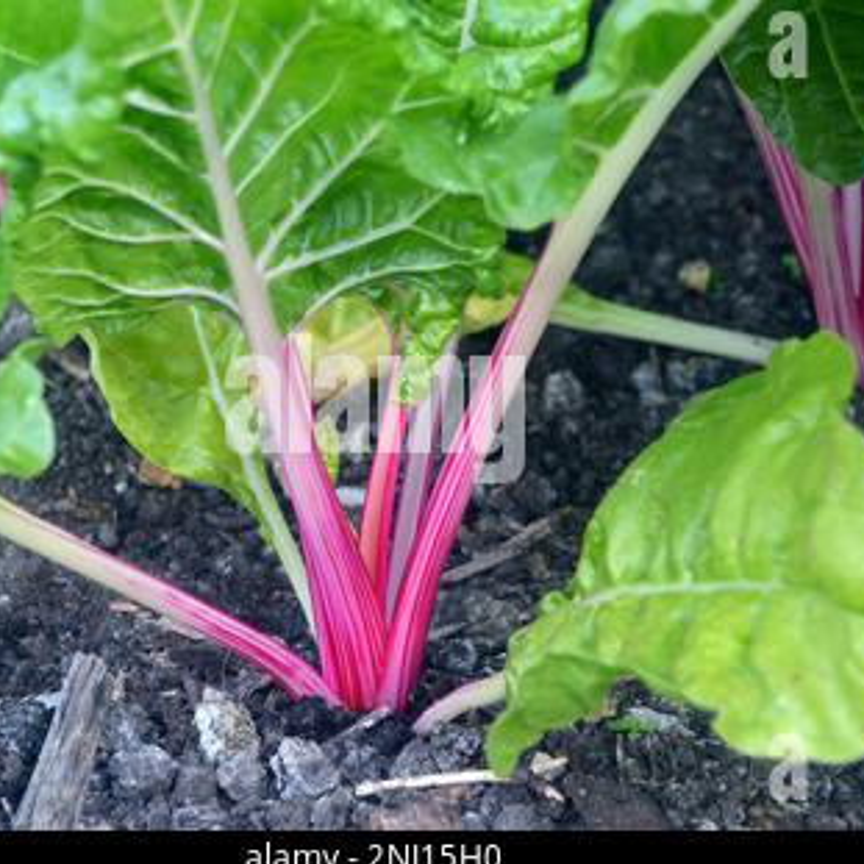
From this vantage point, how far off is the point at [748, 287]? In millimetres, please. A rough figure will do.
1122 millimetres
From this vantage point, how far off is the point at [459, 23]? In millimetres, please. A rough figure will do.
841 millimetres
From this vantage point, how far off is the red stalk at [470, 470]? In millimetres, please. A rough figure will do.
881 millimetres
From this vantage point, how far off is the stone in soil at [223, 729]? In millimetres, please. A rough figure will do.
889 millimetres
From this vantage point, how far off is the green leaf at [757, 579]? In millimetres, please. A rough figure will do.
758 millimetres
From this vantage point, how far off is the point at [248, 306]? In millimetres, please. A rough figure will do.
854 millimetres
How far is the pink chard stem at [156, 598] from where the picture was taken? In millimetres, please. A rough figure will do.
888 millimetres
